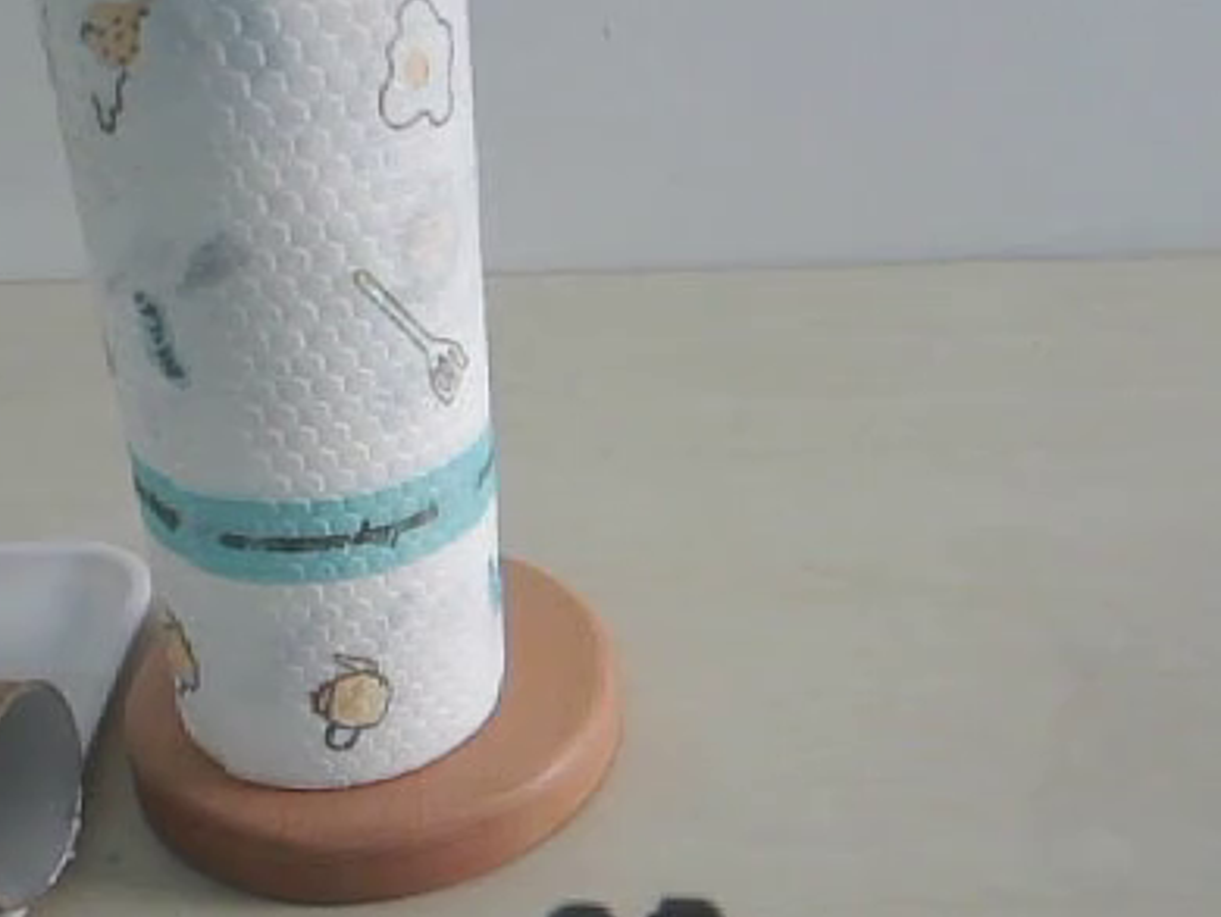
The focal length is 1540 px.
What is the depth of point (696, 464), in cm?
53.4
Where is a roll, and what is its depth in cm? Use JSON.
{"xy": [258, 70], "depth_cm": 26.2}
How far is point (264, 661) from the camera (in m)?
0.342
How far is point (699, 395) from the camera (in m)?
0.575
